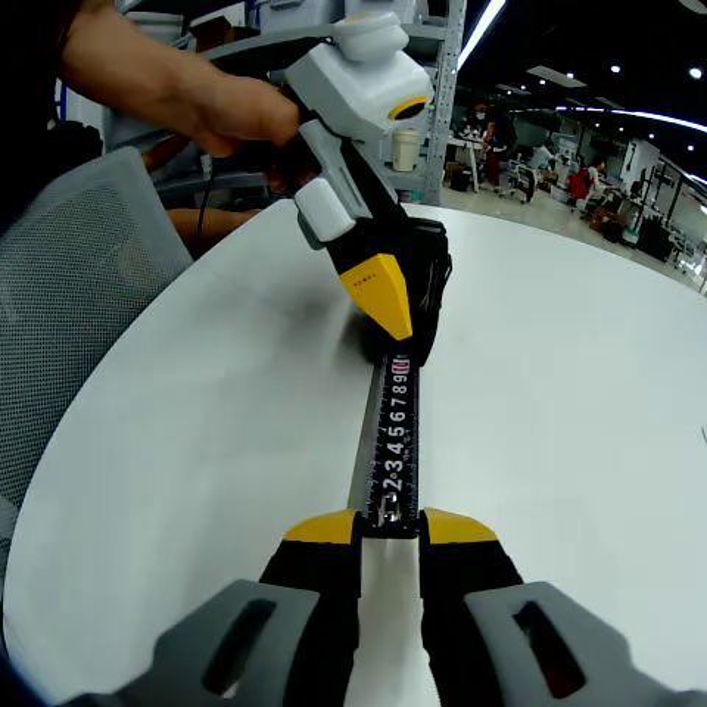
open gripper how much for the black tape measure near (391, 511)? 2.0 centimetres
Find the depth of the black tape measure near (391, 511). 11.7 centimetres
